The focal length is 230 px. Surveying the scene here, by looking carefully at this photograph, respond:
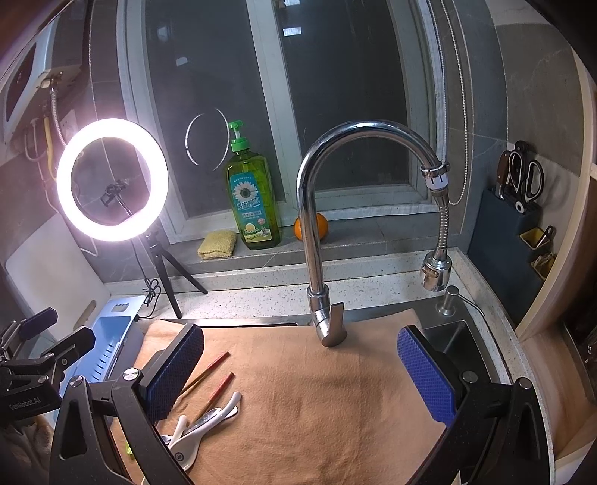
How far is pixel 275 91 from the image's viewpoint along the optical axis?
406 mm

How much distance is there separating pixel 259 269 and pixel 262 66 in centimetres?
47.1

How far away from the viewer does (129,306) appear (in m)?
0.42

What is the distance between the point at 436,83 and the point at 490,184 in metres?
0.27

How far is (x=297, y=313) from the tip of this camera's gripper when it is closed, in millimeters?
347

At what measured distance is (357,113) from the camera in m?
0.46

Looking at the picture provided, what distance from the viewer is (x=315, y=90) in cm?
42.3

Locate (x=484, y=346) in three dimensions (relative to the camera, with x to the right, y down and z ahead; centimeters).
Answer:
(34.6, 16.3, 30.5)

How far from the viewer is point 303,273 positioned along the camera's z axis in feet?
1.71

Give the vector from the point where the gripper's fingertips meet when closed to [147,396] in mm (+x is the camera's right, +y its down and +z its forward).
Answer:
(-55, 12, -71)

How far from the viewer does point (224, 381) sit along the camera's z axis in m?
0.31

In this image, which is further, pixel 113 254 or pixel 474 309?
pixel 113 254

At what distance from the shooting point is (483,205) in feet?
1.29

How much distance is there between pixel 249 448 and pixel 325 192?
587 mm

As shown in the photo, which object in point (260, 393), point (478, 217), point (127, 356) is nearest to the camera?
point (260, 393)

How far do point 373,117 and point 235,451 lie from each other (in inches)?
27.56

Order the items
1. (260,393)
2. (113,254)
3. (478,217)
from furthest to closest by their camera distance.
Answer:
(113,254), (478,217), (260,393)

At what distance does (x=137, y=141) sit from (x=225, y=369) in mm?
415

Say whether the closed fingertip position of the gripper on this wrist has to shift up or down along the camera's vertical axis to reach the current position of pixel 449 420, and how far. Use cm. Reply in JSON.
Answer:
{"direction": "down", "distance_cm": 1.8}

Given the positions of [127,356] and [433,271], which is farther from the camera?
[127,356]

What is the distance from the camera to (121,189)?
39.5cm

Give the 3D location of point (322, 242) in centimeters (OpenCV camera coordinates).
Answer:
(4.9, -3.8, 51.2)

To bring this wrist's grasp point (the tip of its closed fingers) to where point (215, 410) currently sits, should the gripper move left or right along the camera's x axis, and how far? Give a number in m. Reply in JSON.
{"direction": "left", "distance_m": 0.122}

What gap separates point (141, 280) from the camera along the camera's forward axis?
0.57 meters

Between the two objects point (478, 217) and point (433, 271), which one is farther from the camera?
point (478, 217)

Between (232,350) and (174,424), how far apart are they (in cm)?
17.0

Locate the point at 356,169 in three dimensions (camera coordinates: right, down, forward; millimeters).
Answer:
(147, -236, 558)
